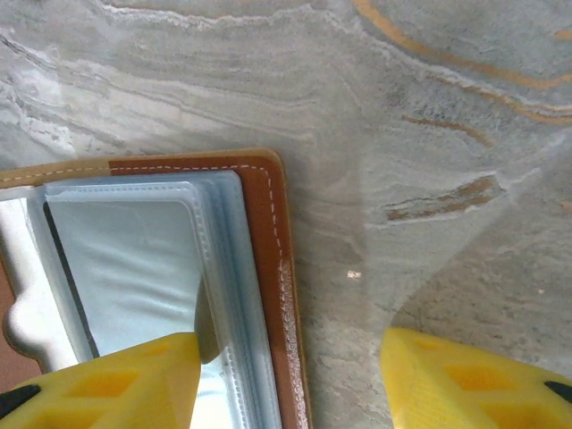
Distance of the point at (407, 380) from the lens? Answer: Approx. 7.6 cm.
What's the spatial distance between the point at (156, 228) and the point at (147, 15)? Answer: Approx. 5.4 cm.
I'd like the distance from the camera to the point at (156, 228). Answer: Approx. 9.1 cm.
How much more distant from the viewpoint is the point at (37, 74) than the point at (498, 106)? Answer: Approx. 3.9 cm.
Looking at this photo, what's the depth of the point at (341, 18)? Answer: Approx. 7.3 cm.
What's the depth to the point at (147, 15)? Answer: Approx. 8.8 cm.
Measure the straight-line distance from the point at (498, 106) to the point at (37, 74). Answer: Approx. 12.7 cm.
